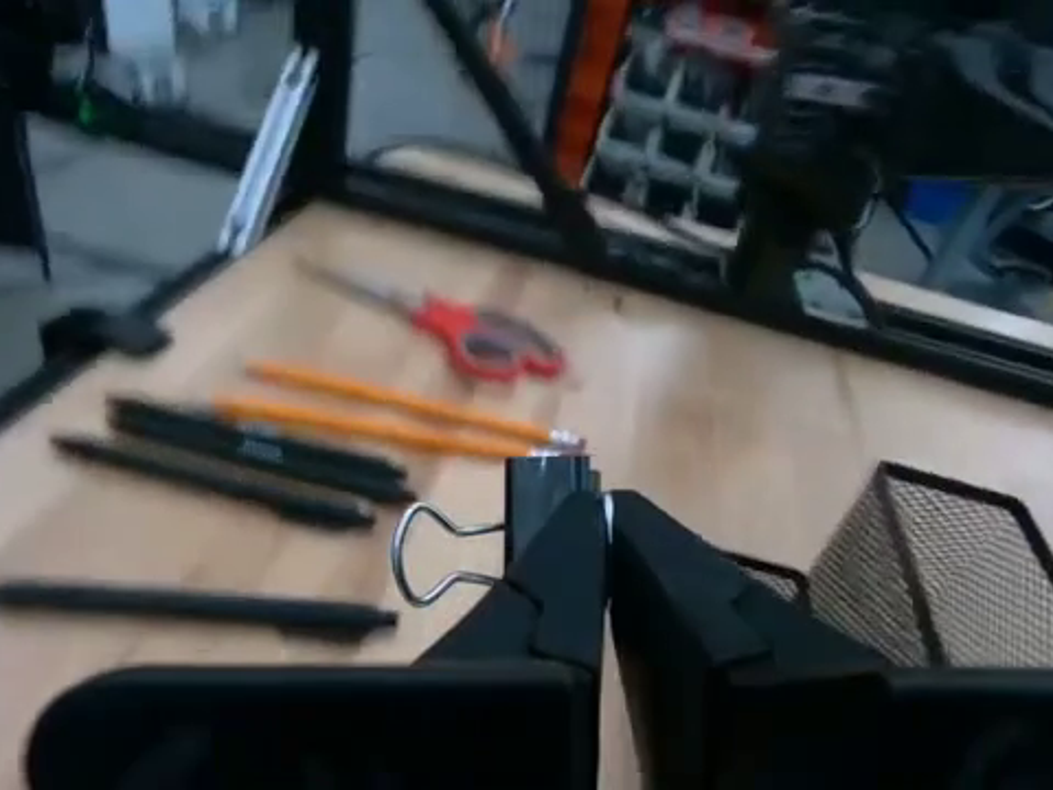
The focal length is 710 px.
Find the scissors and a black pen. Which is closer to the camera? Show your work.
Scissors: at (499, 350), depth ≈ 42.7 cm
Black pen: at (323, 512), depth ≈ 30.1 cm
Compare the depths: 30.1 < 42.7
Closer to the camera: black pen
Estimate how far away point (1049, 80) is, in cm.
30.6
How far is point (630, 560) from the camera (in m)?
0.082
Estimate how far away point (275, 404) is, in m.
0.351
